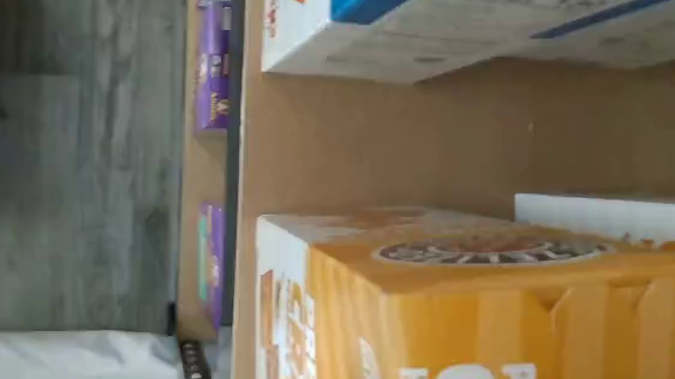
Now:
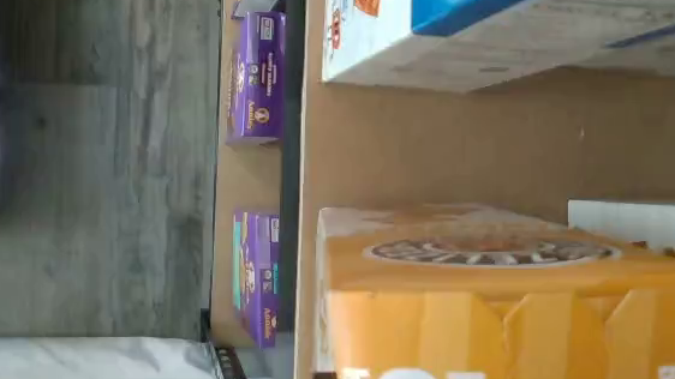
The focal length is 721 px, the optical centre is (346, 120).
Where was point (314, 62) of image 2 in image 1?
[253, 52]
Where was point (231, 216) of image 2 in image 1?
[196, 209]
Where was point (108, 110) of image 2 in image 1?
[71, 102]
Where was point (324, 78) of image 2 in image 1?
[263, 69]
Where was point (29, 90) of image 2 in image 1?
out of view
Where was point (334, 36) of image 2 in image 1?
[271, 25]
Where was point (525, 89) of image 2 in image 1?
[472, 79]
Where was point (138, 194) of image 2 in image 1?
[102, 187]
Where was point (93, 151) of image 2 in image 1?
[55, 143]
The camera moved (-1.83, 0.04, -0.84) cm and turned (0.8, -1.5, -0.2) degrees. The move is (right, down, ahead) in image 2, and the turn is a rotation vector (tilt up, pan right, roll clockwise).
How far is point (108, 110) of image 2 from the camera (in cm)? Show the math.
Same point in image 1: (71, 102)
Lens distortion: small
With the camera's turn undone = (71, 102) rotated by (-0.8, 1.5, 0.2) degrees = (93, 111)
Shift in x = 93 − 108 = -15 px
Pixels from centre = 93 − 346 = -253 px
Depth = (focal length × move right − pixels from centre × move ahead) ÷ shift = (721 × (-1.83) − (-253) × (-0.84)) ÷ (-15) = (-1319.43 − 212.52) ÷ (-15) = -1531.95 ÷ (-15) = 102.1 cm
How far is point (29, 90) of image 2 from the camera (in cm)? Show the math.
Same point in image 1: out of view, so can't triangulate
Depth by eye ≈ 100.7 cm
